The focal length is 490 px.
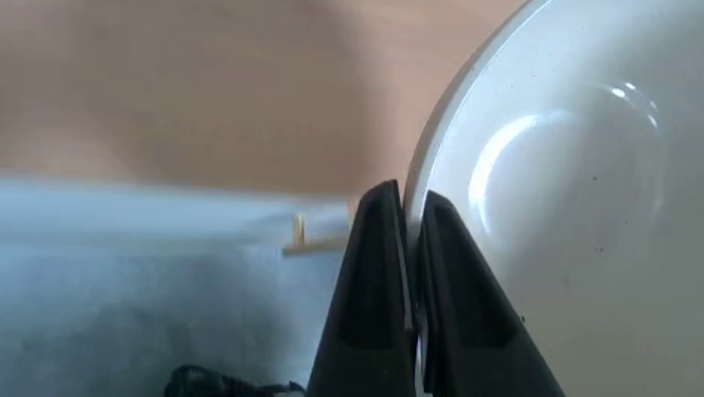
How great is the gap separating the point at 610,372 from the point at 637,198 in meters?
0.06

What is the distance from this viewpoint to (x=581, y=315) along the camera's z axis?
159 millimetres

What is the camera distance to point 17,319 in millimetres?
776

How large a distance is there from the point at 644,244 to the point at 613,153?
34 mm

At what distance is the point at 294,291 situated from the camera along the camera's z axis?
1.03 m

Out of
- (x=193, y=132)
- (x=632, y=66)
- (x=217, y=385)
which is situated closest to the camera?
(x=632, y=66)

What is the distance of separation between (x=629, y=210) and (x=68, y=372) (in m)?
0.90

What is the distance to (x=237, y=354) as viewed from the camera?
0.96 metres

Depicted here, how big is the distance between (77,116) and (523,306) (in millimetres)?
158

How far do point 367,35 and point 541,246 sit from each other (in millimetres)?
132

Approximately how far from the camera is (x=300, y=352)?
1.03m

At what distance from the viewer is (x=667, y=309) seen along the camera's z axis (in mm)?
155

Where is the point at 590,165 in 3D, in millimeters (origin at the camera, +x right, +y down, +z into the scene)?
(77, -11, 155)

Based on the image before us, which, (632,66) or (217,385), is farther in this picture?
(217,385)

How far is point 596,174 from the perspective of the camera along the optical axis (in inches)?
6.15

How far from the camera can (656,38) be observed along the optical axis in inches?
5.33

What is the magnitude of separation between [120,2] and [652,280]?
204 millimetres

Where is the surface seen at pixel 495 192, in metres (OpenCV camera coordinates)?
(0.045, -0.002, 0.151)

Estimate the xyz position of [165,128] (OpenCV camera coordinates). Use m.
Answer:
(-0.066, -0.025, 0.178)

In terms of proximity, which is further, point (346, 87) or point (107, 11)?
point (346, 87)

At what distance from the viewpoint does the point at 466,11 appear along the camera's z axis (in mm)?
278

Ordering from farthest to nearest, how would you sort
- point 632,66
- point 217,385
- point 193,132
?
point 217,385, point 193,132, point 632,66
